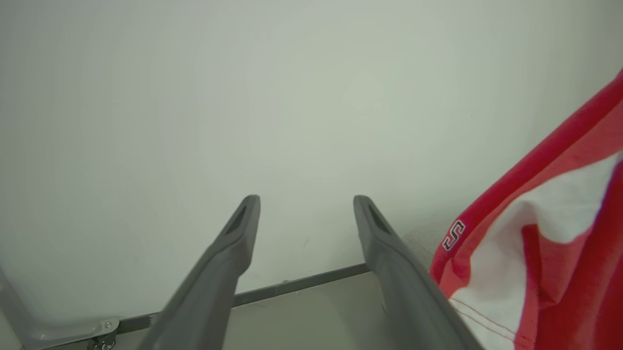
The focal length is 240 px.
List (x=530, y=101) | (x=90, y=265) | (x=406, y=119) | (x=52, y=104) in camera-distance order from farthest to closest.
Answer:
(x=530, y=101), (x=406, y=119), (x=90, y=265), (x=52, y=104)

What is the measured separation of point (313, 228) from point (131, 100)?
60.4 centimetres

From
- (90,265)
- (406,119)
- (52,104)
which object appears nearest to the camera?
(52,104)

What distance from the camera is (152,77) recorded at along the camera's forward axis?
50.6 cm

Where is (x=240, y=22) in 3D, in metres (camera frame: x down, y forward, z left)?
(-0.366, 0.521, 0.159)

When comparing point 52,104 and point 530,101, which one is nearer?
point 52,104

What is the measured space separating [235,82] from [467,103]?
78.8 centimetres

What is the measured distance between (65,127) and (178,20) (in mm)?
333

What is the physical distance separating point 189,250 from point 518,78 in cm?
128.9

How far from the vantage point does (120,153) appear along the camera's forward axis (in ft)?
1.756

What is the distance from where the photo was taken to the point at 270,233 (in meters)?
0.754

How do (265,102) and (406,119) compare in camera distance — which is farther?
(406,119)

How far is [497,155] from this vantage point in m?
1.009

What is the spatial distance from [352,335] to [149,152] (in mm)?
765

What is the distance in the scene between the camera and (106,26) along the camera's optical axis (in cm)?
44.5

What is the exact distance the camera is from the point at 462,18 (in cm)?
68.1

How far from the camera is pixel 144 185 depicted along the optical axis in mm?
575

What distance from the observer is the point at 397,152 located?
2.667 feet

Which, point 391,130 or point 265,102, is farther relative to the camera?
point 391,130

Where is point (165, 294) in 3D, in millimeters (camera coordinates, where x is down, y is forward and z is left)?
(326, 692, 435)

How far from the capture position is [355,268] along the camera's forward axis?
950 millimetres

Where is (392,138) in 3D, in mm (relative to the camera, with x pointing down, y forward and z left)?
(-156, 782, -265)

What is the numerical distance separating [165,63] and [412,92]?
0.681 meters
